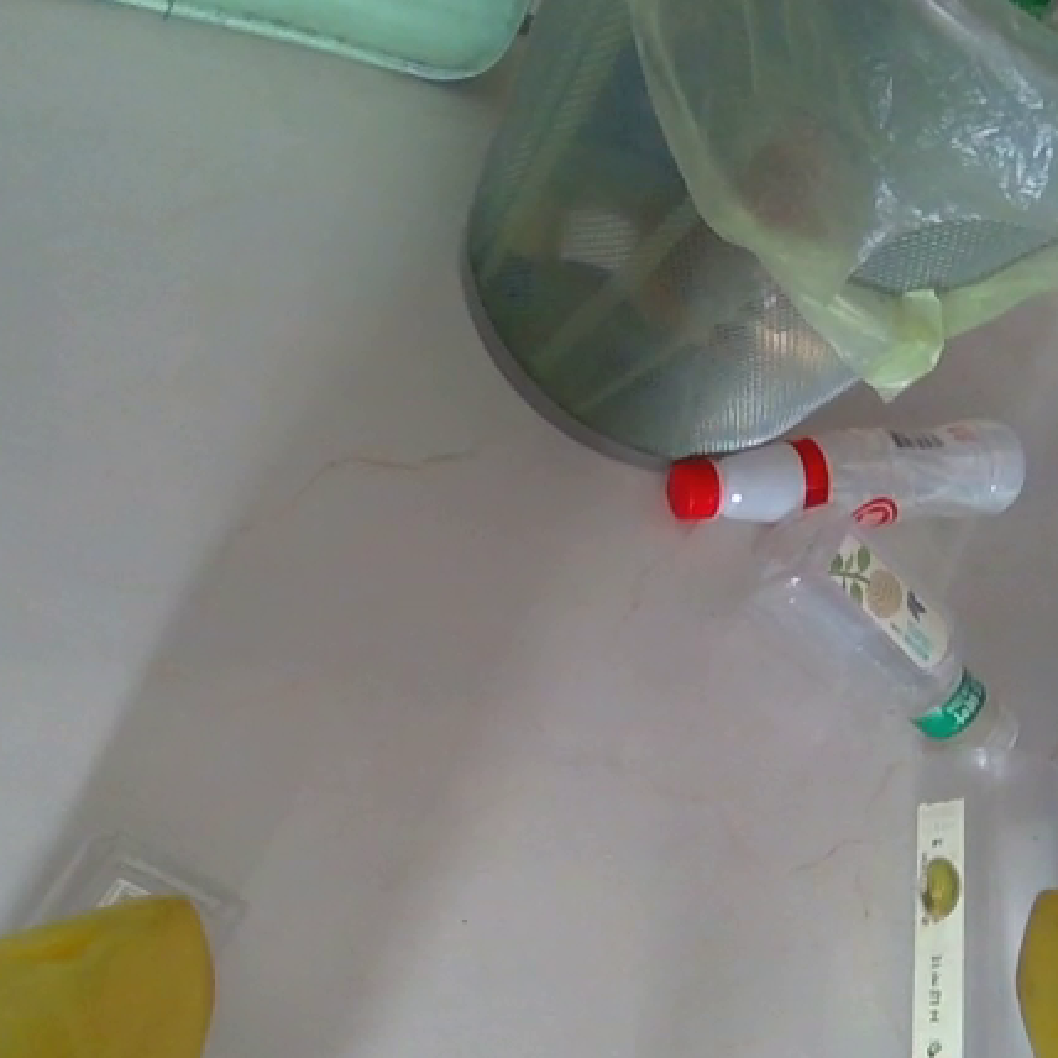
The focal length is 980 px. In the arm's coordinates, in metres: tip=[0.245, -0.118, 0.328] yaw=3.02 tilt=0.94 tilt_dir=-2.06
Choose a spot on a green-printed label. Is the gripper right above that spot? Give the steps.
Green-printed label: at (945, 720)
Where the gripper would land: (245, 988)
Offset right in the image ~ 0.319 m
Offset up in the image ~ 0.124 m
Image right, in the arm's axes = (cos(yaw), sin(yaw)) = (cos(3.02), sin(3.02)) = (-0.993, 0.121)
Image up, in the arm's axes = (-sin(yaw), cos(yaw)) = (-0.121, -0.993)
Move = offset right * image right + offset up * image up = 0.319 * (-0.993, 0.121) + 0.124 * (-0.121, -0.993) = (-0.332, -0.085) m
Goal = tip + move = (0.245, -0.118) + (-0.332, -0.085) = (-0.087, -0.203) m
Length of the move = sqrt((-0.332)**2 + (-0.085)**2) = 0.343 m
Lined up (within 0.02 m)? 0.343 >= 0.02, so no
